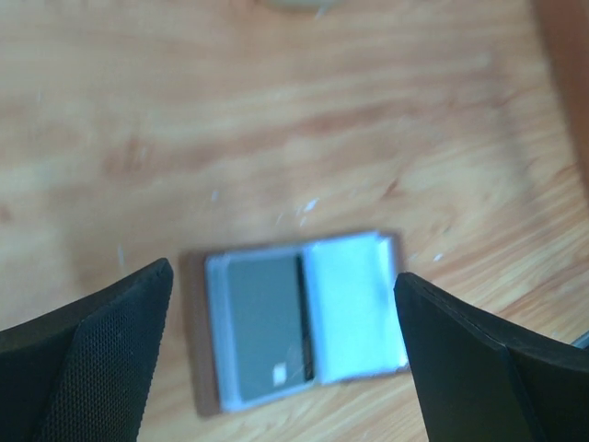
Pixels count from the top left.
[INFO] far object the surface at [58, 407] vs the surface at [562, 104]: the surface at [562, 104]
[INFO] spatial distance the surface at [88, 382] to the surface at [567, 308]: 45.7 centimetres
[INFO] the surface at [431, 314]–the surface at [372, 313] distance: 17.6 centimetres
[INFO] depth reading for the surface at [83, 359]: 8.3 centimetres
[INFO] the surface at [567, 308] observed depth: 40.5 centimetres
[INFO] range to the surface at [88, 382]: 8.6 centimetres
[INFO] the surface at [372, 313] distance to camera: 28.2 centimetres
